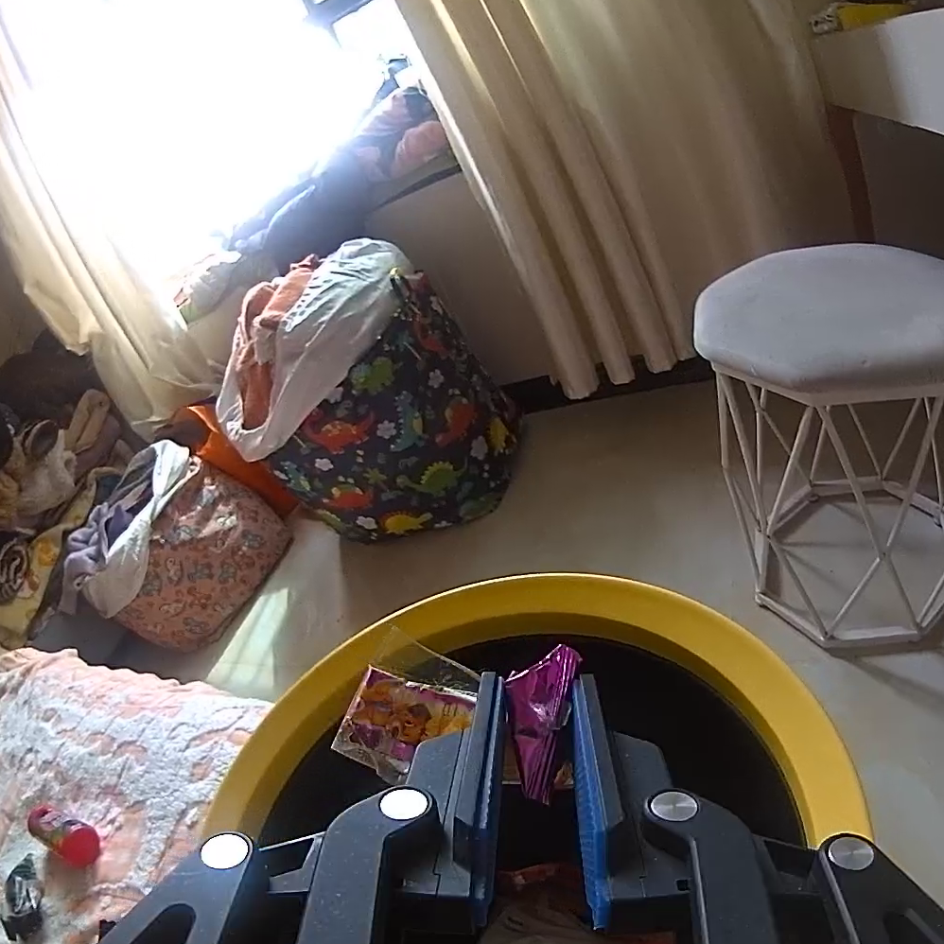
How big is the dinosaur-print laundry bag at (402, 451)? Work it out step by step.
True span ≈ 49.3 cm
Edges: (346, 536), (469, 351)
Apparent span = √((469 - 346)² + (536 - 351)²) = 222 px
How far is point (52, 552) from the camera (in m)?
1.283
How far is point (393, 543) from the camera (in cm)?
130.7
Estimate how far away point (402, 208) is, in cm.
111.3
